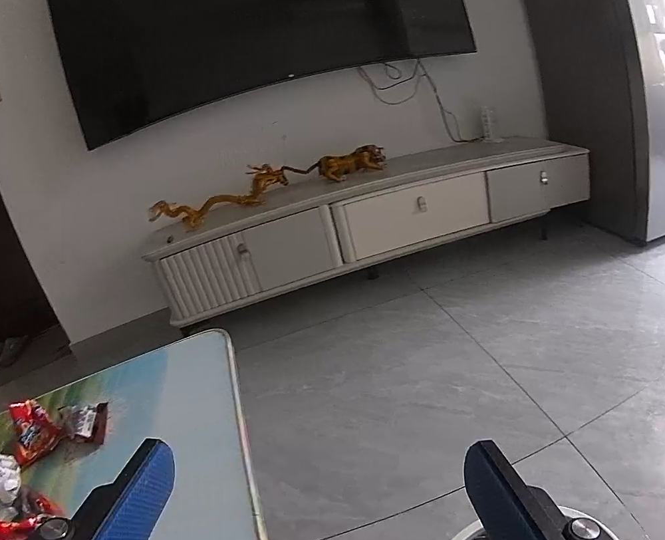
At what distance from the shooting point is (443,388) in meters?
0.986

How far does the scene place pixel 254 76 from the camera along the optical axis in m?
1.372

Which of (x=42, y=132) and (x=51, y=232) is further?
(x=51, y=232)

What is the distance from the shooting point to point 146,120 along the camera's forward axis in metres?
1.317

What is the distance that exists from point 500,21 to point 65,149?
76.66 inches

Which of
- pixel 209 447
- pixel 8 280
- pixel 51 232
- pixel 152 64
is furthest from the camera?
pixel 8 280

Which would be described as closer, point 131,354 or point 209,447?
point 209,447

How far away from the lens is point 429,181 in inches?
56.10

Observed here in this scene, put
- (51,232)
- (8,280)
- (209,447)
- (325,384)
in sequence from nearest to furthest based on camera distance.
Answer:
(209,447)
(325,384)
(51,232)
(8,280)

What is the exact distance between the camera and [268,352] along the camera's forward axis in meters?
1.318

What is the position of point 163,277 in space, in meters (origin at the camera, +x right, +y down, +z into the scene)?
(-0.570, 0.013, 1.305)

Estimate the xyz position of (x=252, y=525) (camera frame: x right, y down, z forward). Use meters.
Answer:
(-0.058, 0.183, 0.251)

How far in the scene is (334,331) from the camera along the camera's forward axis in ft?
4.417

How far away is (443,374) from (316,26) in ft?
4.228

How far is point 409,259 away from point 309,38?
99.3cm

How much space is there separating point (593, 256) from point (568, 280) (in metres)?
0.254

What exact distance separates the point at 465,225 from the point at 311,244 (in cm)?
59.8

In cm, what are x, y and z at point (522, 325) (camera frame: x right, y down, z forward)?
(58.1, 15.3, 114.9)

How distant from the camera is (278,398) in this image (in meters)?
1.091

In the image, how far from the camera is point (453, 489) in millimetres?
708

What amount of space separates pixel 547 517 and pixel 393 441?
866mm

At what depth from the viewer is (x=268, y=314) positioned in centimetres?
156.2

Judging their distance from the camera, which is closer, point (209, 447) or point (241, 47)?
point (209, 447)
